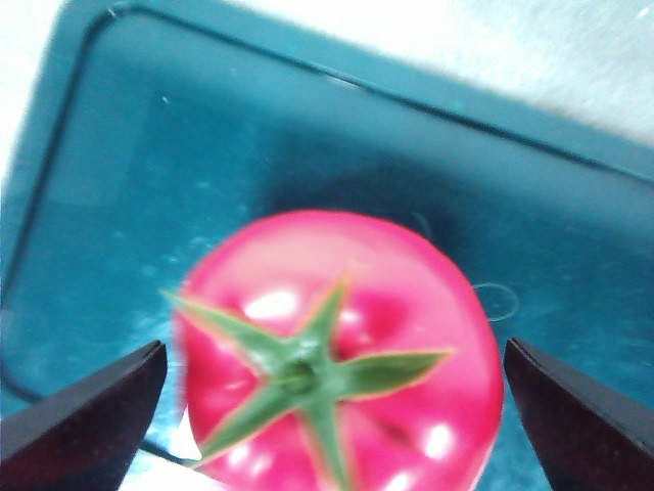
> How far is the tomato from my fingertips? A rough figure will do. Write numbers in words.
Three centimetres.
